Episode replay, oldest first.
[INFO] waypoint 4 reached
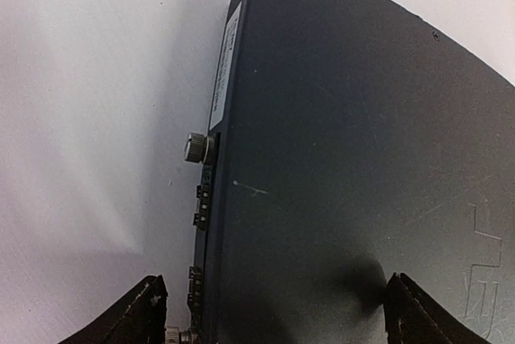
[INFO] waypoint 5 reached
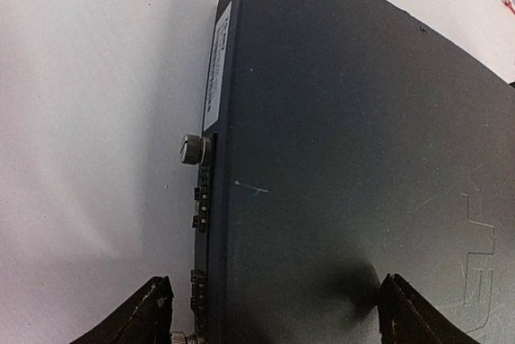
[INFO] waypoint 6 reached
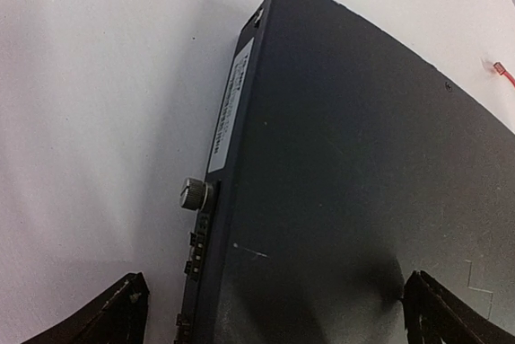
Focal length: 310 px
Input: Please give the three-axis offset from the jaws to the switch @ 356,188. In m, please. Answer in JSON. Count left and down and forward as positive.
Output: {"left_m": -0.026, "down_m": -0.032, "forward_m": 0.017}
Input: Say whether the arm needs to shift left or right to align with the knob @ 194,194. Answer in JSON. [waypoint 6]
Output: {"answer": "left"}
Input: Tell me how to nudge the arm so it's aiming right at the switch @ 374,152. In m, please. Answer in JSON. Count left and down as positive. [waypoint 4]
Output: {"left_m": -0.035, "down_m": -0.039}
